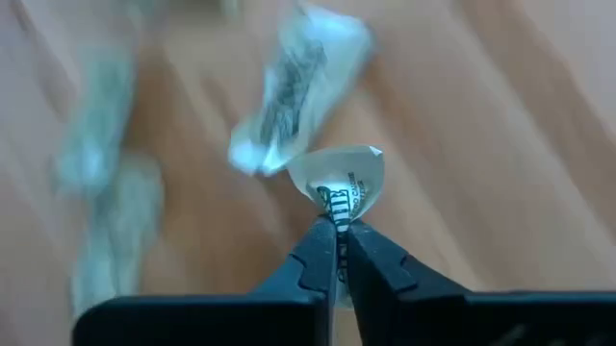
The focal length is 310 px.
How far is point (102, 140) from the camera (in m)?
0.116
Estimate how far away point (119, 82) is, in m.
0.118
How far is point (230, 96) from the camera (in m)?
0.118
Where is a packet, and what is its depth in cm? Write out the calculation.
Location: (325, 41)
Edges: (265, 72), (330, 114)
Span in the image = sqrt((330 - 265)^2 + (114 - 72)^2) = 77 px
Physical span ≈ 2.9 cm
Distance from the camera = focal length * physical span / span in the image = 310 * 2.9 / 77 = 11.7 cm
